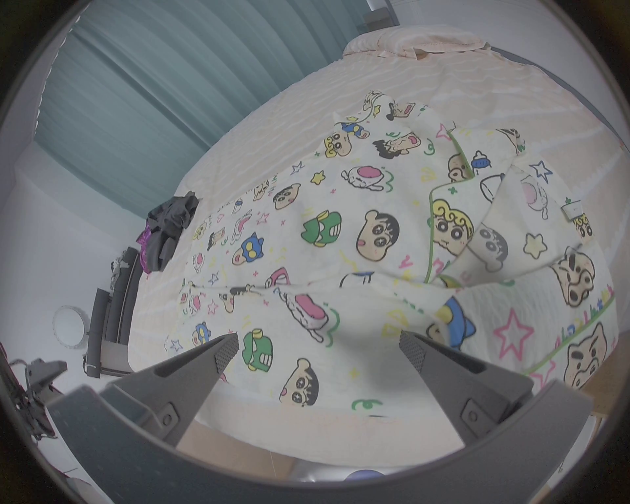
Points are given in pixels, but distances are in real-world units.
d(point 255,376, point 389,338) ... 142 millimeters
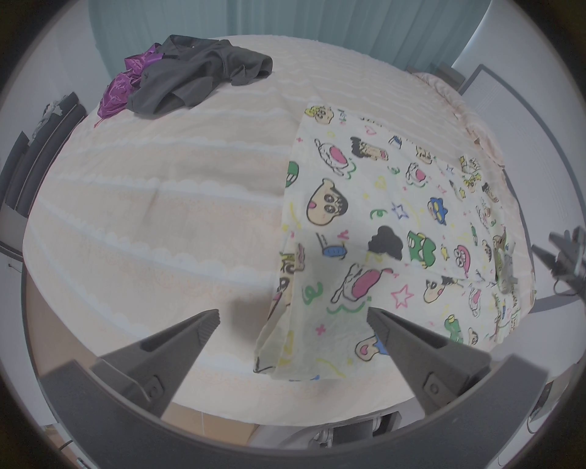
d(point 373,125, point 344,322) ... 291 millimeters
